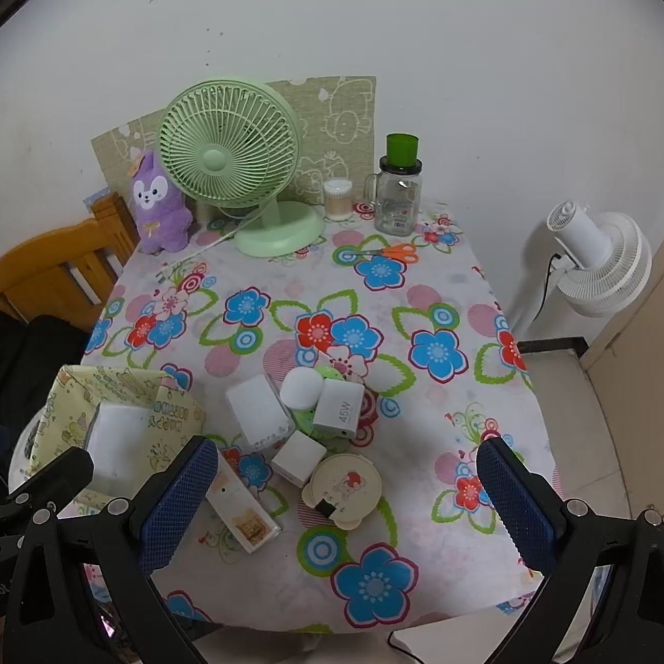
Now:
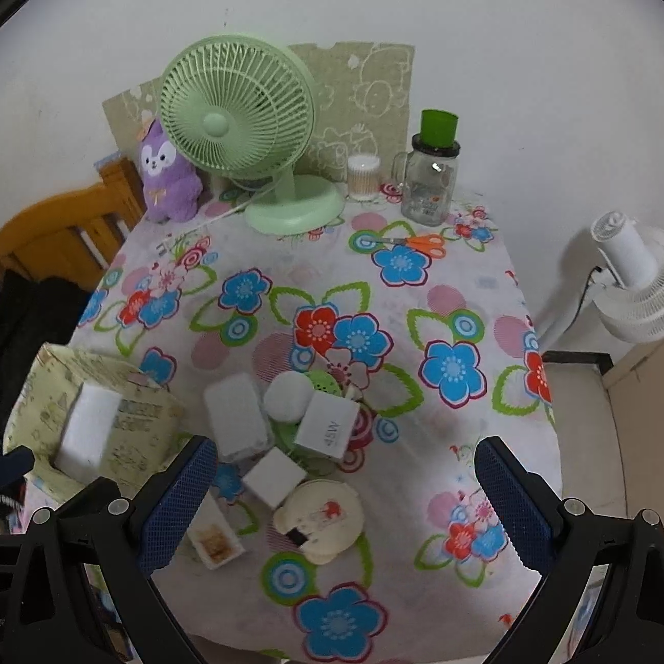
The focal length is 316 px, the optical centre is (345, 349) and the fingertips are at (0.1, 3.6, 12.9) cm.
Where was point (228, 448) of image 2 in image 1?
[253, 438]
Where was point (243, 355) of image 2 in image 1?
[254, 360]
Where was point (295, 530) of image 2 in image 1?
[323, 502]
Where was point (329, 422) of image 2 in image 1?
[342, 402]
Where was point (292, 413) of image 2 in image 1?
[307, 401]
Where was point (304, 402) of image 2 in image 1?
[317, 390]
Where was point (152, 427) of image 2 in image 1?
[182, 427]
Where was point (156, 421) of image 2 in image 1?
[184, 422]
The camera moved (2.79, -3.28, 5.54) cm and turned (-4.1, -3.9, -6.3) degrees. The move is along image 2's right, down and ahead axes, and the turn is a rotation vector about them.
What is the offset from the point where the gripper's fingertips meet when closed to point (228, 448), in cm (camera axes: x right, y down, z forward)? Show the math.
Same point in image 1: (253, 438)
Lens distortion: too large to triangulate
Depth by eye ≈ 27.5 cm
Right of the camera ≈ -11.2 cm
Down from the camera ≈ 9.3 cm
From the fingertips = (right, down, depth) − fingertips = (-11.2, 9.3, 27.5) − (0.1, 3.6, 12.9) = (-11.3, 5.7, 14.6) cm
Between the fingers? no
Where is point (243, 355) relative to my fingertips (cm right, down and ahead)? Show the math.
Same point in image 1: (254, 360)
Lens distortion: small
Without the rotation = (254, 360) rotated by (4.1, 3.9, 6.3) degrees = (277, 329)
Disparity in x = 277 − 243 = 34 px
Pixels from centre = 277 − 345 = -68 px
Depth = (focal length × move right − pixels from centre × move ahead) ÷ disparity = (316 × 2.79 − (-68) × 5.54) ÷ 34 = (881.64 − (-376.72)) ÷ 34 = 1258.36 ÷ 34 = 37.0 cm
Right of the camera ≈ -12.4 cm
Down from the camera ≈ 0.6 cm
From the fingertips = (right, down, depth) − fingertips = (-12.4, 0.6, 37.0) − (0.1, 3.6, 12.9) = (-12.5, -3.0, 24.1) cm
Between the fingers? no
